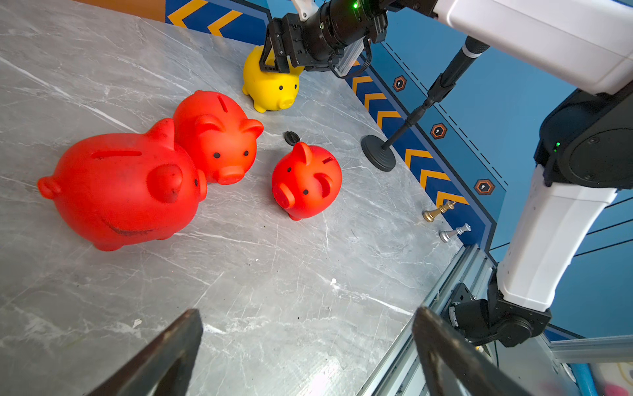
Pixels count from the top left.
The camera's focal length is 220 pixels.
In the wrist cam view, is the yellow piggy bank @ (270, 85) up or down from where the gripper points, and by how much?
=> 7.2 cm up.
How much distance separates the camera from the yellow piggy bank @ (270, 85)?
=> About 40.8 cm.
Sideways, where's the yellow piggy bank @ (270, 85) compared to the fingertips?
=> 7.2 cm left.
